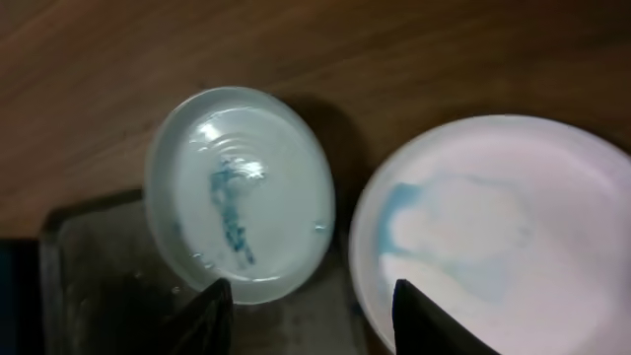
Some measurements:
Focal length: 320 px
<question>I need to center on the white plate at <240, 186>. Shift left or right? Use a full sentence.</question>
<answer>To line up with the white plate at <240, 186>, the gripper must shift left.</answer>
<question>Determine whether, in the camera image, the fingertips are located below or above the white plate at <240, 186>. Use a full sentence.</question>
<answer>In the camera image, the fingertips are below the white plate at <240, 186>.</answer>
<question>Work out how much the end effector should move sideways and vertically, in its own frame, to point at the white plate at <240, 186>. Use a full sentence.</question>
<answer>The alignment correction needed for the white plate at <240, 186> in the gripper's own frame is 6.7 cm left and 5.9 cm down.</answer>
